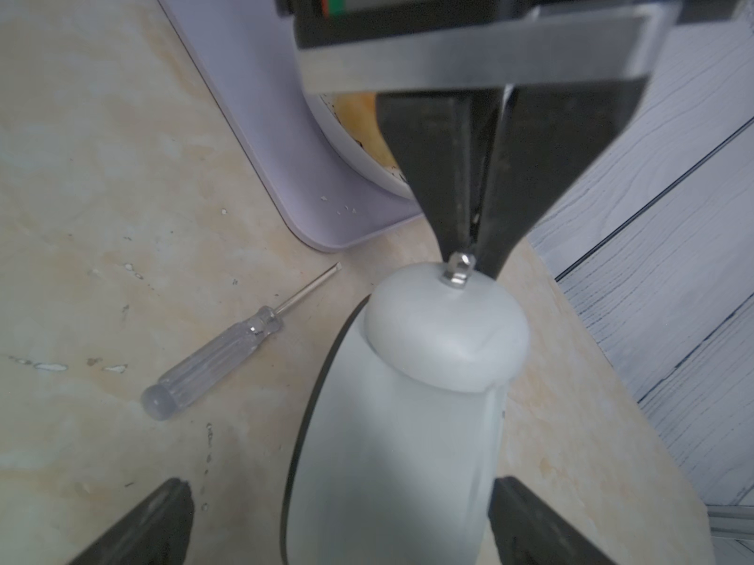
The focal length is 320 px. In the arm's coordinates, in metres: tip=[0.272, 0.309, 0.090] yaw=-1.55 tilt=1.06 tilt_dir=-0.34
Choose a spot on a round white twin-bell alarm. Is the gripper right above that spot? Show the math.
Round white twin-bell alarm: pixel (392, 431)
Spot straight below the gripper: (343, 481)
Gap right in the image: about 0.003 m
Gap up in the image: about 0.012 m
Image right, in the arm's axes = (cos(yaw), sin(yaw)) = (cos(-1.55), sin(-1.55)) = (0.021, -1.000)
Image up, in the arm's axes = (-sin(yaw), cos(yaw)) = (1.000, 0.021)
Move = gap right * image right + gap up * image up = 0.003 * (0.021, -1.000) + 0.012 * (1.000, 0.021) = (0.012, -0.003) m
New position = tip + move = (0.272, 0.309) + (0.012, -0.003) = (0.284, 0.306) m
Distance to move = sqrt(0.012^2 + (-0.003)^2) = 0.012 m
Lined up (within 0.02 m)? 0.012 < 0.02, so yes
